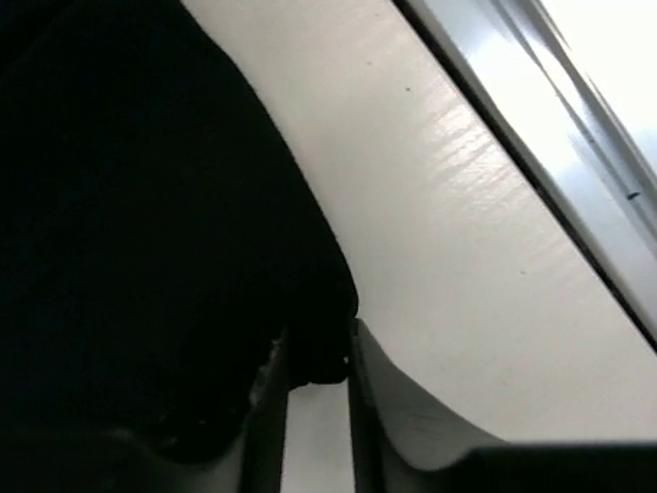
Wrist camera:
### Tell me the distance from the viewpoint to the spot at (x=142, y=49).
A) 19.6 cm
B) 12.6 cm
B)

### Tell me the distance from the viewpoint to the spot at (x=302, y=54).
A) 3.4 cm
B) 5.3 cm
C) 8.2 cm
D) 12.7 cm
D)

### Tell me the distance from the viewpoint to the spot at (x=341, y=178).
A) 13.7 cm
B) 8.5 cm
A)

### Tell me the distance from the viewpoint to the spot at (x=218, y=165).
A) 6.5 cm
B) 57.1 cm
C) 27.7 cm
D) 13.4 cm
D)

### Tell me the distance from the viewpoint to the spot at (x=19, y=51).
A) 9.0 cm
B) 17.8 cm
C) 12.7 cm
C)

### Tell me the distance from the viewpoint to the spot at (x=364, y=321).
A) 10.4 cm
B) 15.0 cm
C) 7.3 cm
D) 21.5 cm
B)

